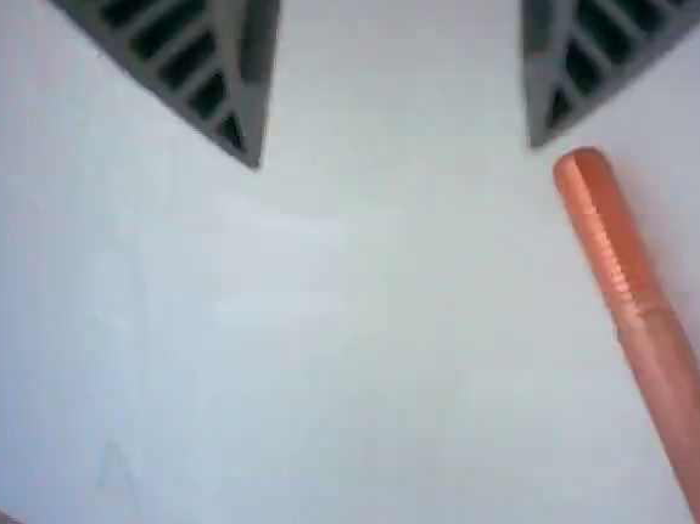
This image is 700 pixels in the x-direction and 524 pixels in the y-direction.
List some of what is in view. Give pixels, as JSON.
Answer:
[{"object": "white sheet", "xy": [315, 364]}, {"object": "copper bolt", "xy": [637, 303]}]

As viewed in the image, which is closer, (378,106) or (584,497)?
(378,106)

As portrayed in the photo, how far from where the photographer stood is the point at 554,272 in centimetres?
26.5

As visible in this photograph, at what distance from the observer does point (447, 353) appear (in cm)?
23.3

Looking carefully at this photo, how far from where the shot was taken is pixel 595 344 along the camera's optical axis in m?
0.285

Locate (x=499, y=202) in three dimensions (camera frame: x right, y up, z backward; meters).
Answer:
(0.065, 0.026, -0.242)

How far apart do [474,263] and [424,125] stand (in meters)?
0.062

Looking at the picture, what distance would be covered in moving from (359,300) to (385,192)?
42mm

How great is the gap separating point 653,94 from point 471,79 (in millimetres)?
86

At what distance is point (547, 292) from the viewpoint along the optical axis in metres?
0.264

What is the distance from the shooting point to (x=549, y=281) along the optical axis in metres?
0.264

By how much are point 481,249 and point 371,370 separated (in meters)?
0.071

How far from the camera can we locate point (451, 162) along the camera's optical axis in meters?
0.225

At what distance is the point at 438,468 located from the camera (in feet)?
0.778

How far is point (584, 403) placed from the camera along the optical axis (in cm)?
28.5

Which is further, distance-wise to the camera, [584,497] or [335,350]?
[584,497]

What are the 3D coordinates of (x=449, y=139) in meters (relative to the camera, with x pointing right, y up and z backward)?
(0.040, 0.050, -0.224)

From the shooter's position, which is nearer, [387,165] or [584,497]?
[387,165]
